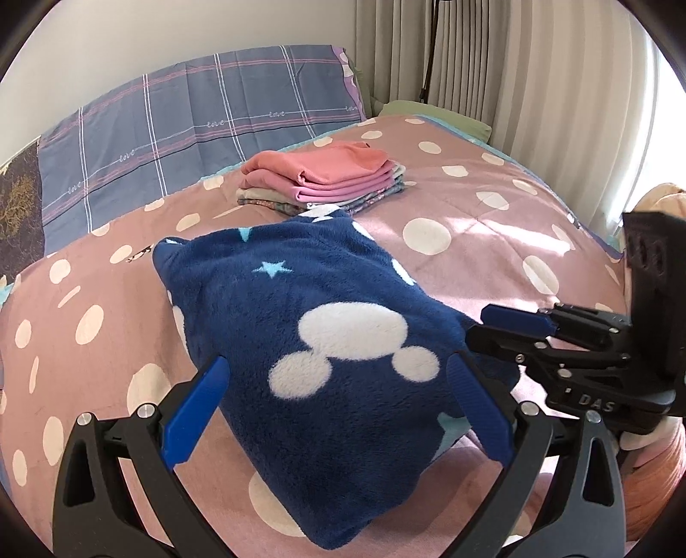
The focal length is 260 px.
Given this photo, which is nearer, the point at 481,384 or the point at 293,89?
the point at 481,384

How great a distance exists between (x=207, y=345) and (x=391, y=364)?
0.423ft

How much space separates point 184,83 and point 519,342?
46.27 inches

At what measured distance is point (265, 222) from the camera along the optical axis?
389 millimetres

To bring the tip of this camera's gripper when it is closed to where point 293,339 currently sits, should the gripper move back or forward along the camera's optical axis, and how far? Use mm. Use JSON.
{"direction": "forward", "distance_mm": 24}

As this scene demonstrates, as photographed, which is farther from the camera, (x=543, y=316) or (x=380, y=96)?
(x=380, y=96)

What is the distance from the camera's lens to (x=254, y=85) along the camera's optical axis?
0.81m

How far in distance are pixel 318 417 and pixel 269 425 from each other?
29 millimetres

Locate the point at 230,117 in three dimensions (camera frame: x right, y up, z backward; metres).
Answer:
(-0.408, 0.606, -0.788)

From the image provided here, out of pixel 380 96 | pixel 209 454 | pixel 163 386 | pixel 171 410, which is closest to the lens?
pixel 171 410

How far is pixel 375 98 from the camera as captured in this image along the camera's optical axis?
1.26m

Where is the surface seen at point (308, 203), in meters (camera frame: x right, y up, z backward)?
(-0.043, 0.103, -0.344)

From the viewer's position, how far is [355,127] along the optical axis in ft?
2.75

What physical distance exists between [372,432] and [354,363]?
41 mm

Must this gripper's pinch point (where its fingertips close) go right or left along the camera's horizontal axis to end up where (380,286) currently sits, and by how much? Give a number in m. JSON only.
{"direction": "right", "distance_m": 0.031}

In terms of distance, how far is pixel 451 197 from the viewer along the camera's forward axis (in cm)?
42.1

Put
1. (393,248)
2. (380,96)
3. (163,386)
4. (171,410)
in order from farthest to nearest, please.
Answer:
1. (380,96)
2. (393,248)
3. (163,386)
4. (171,410)

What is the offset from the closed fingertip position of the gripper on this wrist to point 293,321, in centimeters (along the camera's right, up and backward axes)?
(-3.0, 0.8, -3.3)

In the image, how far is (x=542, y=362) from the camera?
0.327ft

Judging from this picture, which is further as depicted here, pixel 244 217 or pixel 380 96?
pixel 380 96

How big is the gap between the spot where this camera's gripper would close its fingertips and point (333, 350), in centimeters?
2.0

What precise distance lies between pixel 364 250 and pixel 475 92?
1.13 m

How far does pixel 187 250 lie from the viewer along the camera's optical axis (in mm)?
230

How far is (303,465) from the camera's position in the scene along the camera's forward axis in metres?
0.11

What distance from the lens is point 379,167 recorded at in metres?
0.39

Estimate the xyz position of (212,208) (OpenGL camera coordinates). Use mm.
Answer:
(-323, 179, -597)

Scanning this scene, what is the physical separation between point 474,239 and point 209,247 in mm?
339
